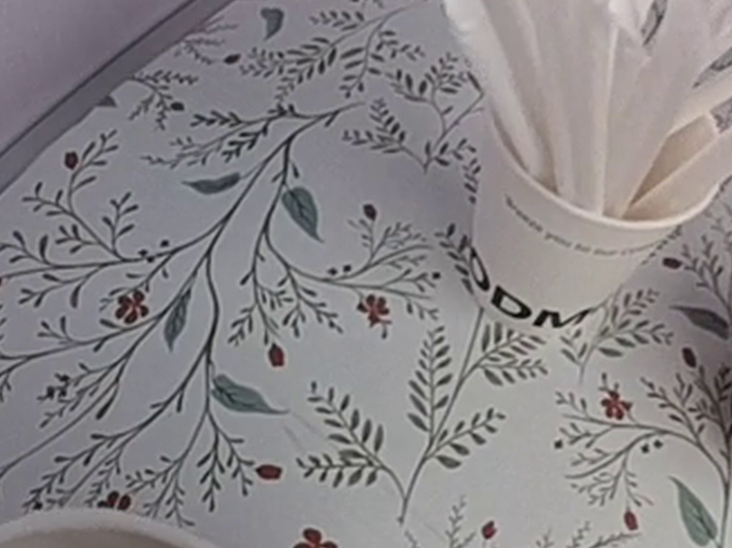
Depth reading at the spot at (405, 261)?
About 34.6 centimetres
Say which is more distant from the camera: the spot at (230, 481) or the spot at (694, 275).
The spot at (694, 275)
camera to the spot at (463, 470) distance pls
About 29.9 centimetres
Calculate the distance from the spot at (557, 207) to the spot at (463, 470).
About 12.0 centimetres
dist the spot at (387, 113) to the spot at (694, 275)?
About 17.5 centimetres
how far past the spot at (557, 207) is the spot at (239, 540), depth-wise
About 4.2 centimetres
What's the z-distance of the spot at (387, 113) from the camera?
About 39.0 centimetres
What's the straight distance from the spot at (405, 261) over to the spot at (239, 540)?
About 14.3 centimetres
